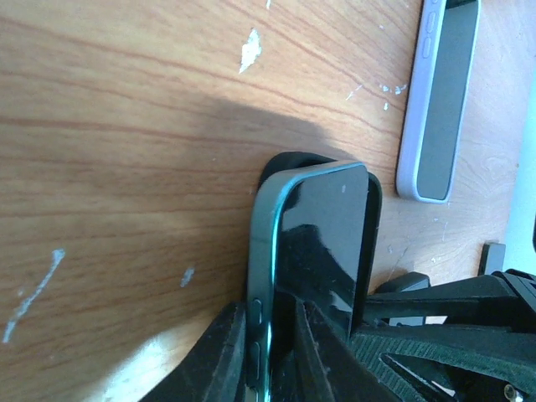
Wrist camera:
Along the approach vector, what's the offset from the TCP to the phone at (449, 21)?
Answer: About 15.0 centimeters.
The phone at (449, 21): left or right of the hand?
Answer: Right for the phone at (449, 21).
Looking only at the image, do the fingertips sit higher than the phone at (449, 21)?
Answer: No.
